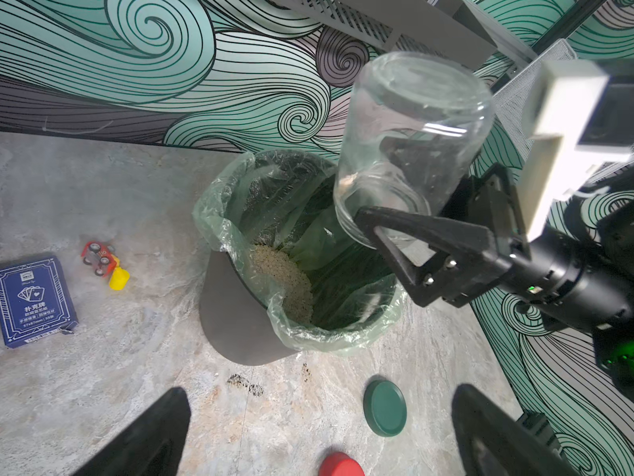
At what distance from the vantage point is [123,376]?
1.122 feet

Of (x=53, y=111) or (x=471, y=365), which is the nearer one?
(x=53, y=111)

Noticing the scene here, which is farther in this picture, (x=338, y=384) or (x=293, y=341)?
(x=338, y=384)

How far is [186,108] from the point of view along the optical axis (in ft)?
1.659

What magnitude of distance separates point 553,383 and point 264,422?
0.713 meters

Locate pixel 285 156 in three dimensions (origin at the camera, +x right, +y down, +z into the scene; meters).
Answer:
(-0.035, -0.083, 0.294)

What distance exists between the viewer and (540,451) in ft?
0.208

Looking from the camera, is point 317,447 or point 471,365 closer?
point 317,447

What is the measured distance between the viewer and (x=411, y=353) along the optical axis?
21.83 inches

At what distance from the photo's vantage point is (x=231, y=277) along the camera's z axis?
219mm

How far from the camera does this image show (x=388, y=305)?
10.34 inches

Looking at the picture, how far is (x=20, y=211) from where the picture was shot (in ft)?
1.222

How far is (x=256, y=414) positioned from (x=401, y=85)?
422 mm

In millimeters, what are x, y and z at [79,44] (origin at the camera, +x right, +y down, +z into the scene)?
(-332, -254, 382)

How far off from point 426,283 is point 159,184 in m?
0.479

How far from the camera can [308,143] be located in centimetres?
67.2

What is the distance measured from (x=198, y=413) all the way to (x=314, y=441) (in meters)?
0.176

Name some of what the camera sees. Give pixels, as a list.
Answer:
- pale oatmeal (284, 280)
- wide clear glass jar (409, 135)
- tall black lined bin (233, 326)
